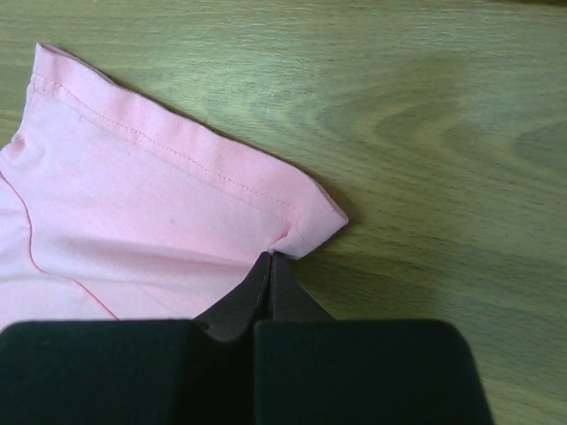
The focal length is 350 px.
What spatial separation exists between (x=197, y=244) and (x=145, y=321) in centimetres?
13.4

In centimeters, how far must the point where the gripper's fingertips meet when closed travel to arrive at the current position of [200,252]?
3.9

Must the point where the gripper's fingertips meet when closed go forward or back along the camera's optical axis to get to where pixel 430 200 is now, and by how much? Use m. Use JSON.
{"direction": "back", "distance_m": 0.022}

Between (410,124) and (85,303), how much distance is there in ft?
0.655

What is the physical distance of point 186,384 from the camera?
0.036m

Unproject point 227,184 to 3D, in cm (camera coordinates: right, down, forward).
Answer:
(-2.5, -1.3, 15.3)

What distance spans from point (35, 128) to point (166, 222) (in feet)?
0.292

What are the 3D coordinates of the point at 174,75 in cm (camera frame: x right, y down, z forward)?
(-4.7, -6.0, 14.9)

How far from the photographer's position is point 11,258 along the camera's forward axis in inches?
8.46

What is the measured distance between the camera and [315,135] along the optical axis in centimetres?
13.5

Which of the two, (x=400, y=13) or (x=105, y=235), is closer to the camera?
(x=400, y=13)

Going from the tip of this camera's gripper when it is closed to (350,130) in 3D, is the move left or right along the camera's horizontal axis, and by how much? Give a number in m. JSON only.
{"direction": "right", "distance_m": 0.029}

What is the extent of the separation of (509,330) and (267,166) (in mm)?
111

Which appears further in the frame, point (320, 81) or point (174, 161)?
point (174, 161)

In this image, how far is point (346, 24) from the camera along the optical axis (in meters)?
0.123

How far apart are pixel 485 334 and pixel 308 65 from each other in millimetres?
122

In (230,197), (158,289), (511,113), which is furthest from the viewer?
(158,289)

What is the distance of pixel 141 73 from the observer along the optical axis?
0.505ft

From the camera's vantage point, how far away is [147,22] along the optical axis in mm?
147

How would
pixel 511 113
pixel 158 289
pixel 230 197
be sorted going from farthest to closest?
pixel 158 289 → pixel 230 197 → pixel 511 113

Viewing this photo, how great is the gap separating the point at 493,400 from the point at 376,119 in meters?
0.119

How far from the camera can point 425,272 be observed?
134 millimetres

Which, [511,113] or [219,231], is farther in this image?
[219,231]

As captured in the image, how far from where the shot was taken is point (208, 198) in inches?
6.22

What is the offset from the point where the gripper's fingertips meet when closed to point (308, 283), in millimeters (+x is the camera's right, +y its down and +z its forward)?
(15, 10, 3)

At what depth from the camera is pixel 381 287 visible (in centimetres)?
14.2

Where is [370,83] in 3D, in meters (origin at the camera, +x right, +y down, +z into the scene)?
(0.030, -0.047, 0.125)
